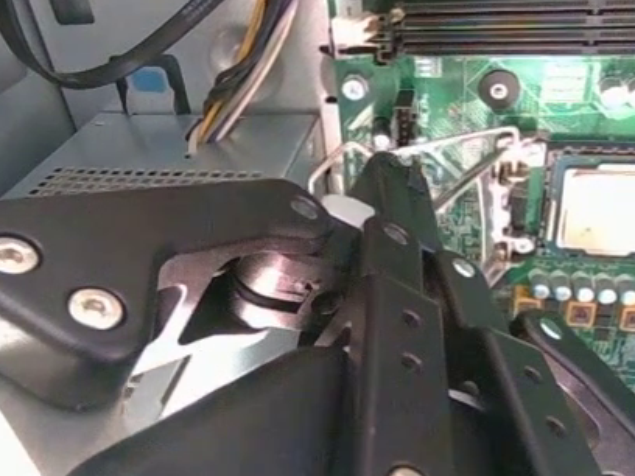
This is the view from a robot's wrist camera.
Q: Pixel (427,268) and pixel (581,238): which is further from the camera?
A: pixel (581,238)
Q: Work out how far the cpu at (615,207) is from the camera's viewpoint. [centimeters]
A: 18.7cm
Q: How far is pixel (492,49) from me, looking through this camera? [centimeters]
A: 16.9cm
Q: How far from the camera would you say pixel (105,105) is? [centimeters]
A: 23.2cm
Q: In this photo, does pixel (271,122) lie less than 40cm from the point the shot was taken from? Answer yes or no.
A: yes
